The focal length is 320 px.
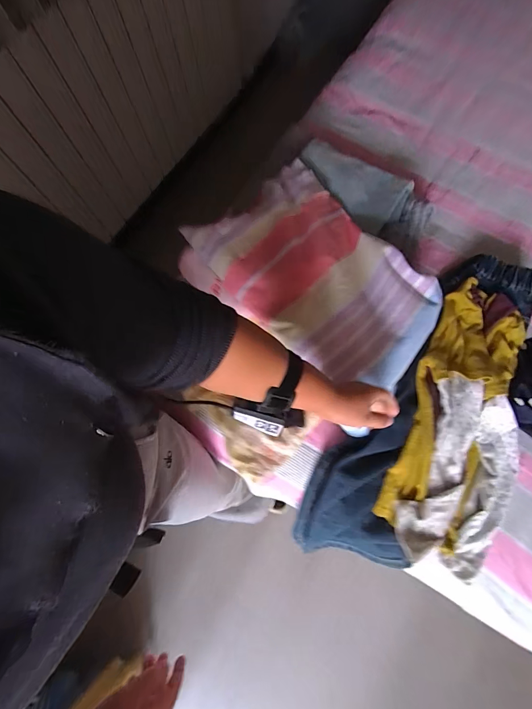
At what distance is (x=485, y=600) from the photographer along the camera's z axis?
0.566 meters

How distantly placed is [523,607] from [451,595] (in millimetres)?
125

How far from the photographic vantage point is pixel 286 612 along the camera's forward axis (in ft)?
3.424

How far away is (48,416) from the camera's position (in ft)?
0.540

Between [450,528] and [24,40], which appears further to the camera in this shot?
[24,40]

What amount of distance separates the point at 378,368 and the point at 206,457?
36.6cm

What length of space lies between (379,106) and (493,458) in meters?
0.889

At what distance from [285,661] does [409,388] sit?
1.005m

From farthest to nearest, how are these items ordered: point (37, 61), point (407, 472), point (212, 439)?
point (37, 61) → point (212, 439) → point (407, 472)

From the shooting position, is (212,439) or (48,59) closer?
(212,439)

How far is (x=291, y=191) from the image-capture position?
2.025 ft

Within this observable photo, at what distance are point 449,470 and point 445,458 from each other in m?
0.019

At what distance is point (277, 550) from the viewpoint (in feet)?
3.637

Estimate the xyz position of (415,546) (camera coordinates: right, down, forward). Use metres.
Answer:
(0.237, 0.303, 0.504)

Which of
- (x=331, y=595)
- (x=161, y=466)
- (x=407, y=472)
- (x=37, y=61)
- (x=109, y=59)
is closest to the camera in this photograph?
(x=161, y=466)

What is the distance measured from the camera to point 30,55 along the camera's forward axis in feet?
2.300

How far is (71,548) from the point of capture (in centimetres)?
20.9

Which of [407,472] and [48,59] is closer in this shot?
[407,472]

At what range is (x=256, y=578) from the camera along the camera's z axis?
108.5cm

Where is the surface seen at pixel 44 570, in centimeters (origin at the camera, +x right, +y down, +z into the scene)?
(-13.4, 13.1, 19.4)

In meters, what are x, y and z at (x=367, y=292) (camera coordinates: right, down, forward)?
(0.176, -0.108, 0.553)

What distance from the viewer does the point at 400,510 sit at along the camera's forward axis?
52.5 centimetres

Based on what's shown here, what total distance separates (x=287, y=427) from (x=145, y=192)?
1.076 m
